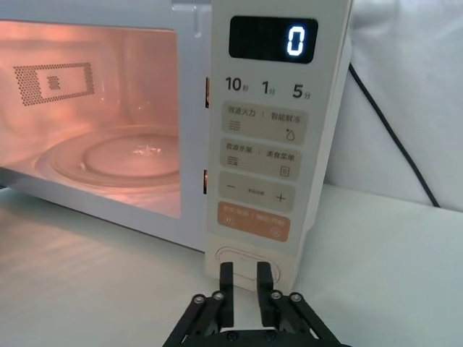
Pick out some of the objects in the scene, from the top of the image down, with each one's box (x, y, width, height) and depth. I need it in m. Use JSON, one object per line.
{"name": "white microwave oven", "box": [0, 0, 351, 288], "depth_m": 0.211}
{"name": "black power cord", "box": [349, 64, 92, 143], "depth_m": 0.421}
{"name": "round glass turntable plate", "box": [37, 127, 142, 61], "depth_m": 0.417}

